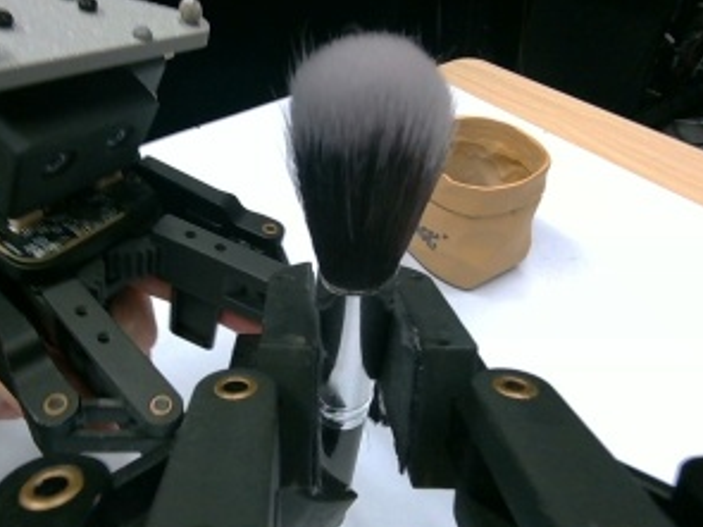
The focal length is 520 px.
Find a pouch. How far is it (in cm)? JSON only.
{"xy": [482, 206], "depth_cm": 26.2}
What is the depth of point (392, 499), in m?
0.23
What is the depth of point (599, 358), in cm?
26.6
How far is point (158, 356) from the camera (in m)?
0.30
